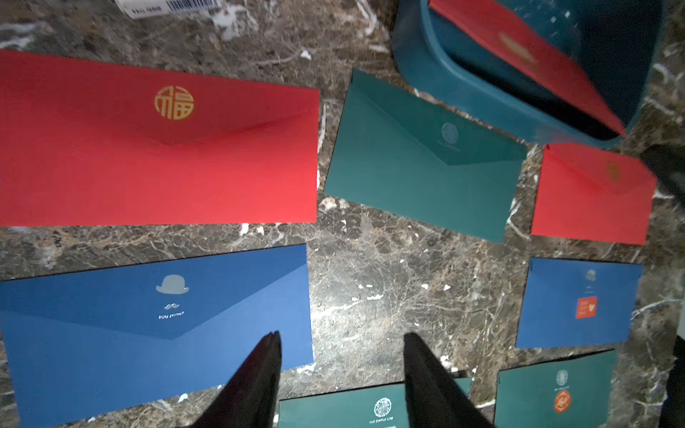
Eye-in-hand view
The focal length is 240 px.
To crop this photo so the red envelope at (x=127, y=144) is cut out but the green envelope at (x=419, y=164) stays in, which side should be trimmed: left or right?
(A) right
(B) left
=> B
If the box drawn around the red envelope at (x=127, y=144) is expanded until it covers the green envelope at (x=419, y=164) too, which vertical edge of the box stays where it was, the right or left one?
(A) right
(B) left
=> B
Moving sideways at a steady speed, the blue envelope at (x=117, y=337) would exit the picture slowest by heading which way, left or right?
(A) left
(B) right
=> B
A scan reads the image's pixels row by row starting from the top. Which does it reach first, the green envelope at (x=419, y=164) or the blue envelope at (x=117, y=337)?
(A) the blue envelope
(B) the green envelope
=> B
